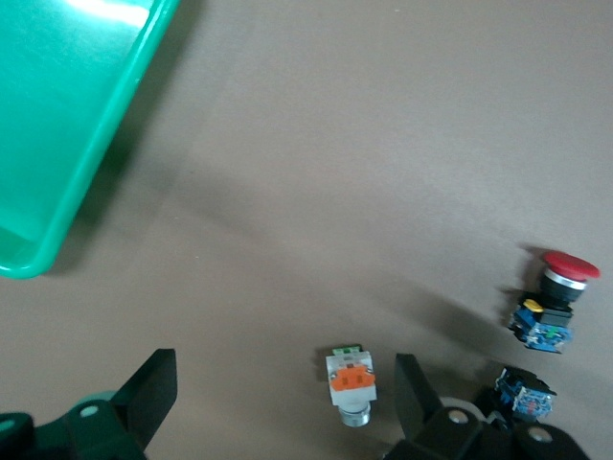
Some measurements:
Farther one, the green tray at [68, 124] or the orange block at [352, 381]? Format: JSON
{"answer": "orange block"}
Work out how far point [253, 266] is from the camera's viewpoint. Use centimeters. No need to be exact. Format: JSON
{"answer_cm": 30}
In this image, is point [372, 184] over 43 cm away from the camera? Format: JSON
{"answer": false}
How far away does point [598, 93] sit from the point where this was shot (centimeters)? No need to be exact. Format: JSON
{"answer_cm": 27}
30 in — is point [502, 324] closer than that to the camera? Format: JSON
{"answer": true}
